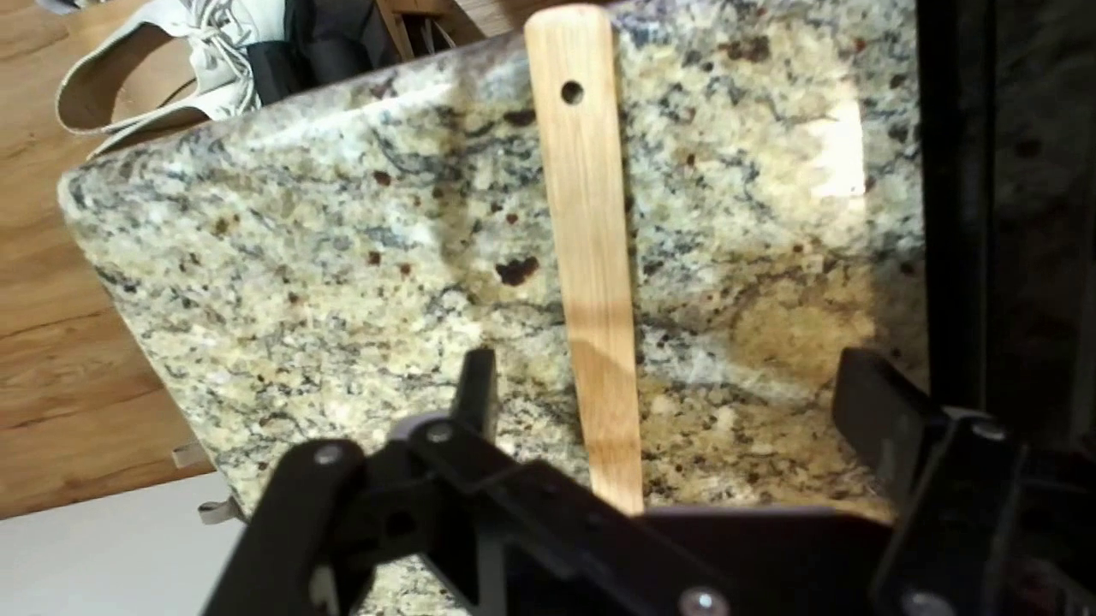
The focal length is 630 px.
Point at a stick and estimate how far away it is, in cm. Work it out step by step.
Pixel: (594, 257)
Edge pixels: (558, 265), (629, 256)
Apparent span = √((629 - 558)² + (265 - 256)²) = 72 px
Physical span ≈ 2.3 cm
Distance = focal length · physical span / apparent span = 630 · 2.3 / 72 = 20.1 cm
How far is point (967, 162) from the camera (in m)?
0.18
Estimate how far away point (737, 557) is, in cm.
8.7
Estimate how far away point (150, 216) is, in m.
0.21
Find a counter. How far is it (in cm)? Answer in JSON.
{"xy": [342, 257], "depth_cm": 21.4}
